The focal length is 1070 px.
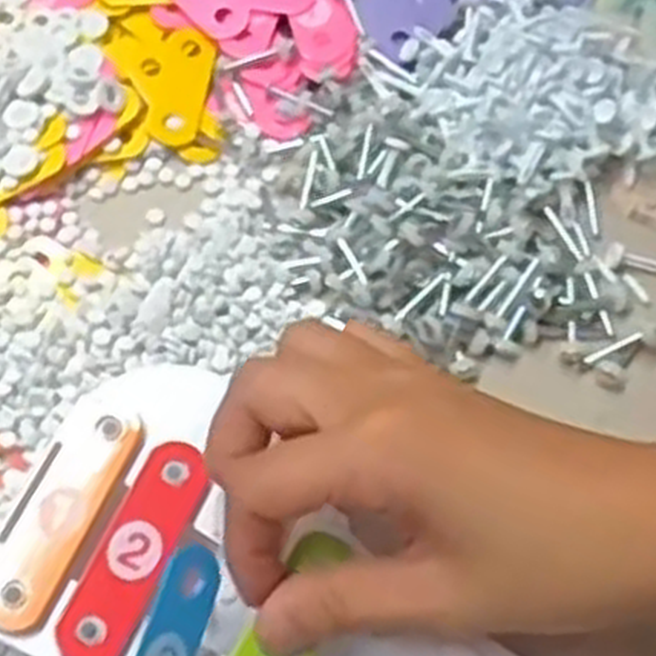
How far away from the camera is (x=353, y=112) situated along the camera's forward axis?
47.5 cm

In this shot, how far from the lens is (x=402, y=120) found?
0.47m

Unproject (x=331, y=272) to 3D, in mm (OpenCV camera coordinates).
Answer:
(1, -23, 441)

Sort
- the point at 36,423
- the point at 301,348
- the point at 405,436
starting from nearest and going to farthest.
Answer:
the point at 405,436 < the point at 301,348 < the point at 36,423

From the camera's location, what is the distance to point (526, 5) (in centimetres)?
51.0

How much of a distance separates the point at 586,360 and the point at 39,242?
0.742ft

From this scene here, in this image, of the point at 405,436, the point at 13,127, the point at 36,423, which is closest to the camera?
the point at 405,436

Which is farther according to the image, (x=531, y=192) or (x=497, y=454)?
(x=531, y=192)

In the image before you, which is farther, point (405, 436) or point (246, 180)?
point (246, 180)

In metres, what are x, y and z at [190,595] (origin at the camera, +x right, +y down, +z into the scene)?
(-0.043, 0.083, 0.334)

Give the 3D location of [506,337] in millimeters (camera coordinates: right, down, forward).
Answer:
(68, 3, 435)

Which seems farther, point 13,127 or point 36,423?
point 13,127

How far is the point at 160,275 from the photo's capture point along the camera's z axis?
0.44 m

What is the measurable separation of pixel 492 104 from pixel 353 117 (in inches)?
2.31

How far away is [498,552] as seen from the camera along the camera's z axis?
0.30 meters

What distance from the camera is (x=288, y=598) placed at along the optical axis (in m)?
0.33

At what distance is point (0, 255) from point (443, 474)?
22.3 centimetres

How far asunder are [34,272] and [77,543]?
12.8 centimetres

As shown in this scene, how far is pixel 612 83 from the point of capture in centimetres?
48.0

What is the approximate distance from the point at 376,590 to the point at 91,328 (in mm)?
164

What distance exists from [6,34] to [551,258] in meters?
0.26

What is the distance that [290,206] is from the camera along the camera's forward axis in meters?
0.45

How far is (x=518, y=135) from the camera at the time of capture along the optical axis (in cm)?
45.8
